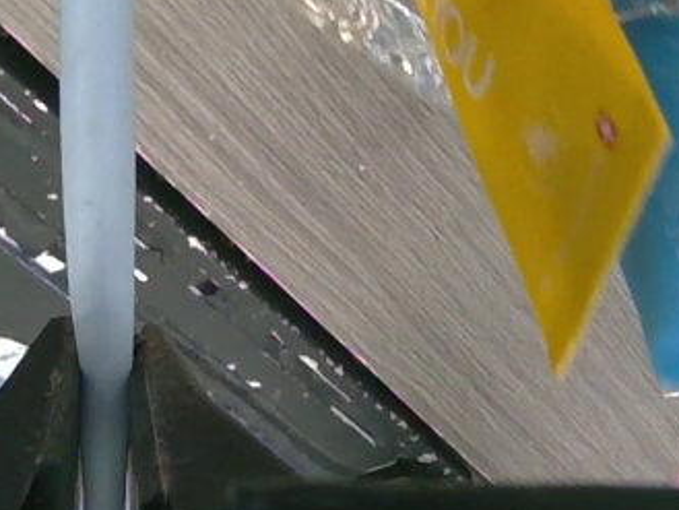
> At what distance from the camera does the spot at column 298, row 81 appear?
288 mm
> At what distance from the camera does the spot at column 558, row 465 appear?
471 mm
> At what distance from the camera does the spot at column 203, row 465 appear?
82 mm
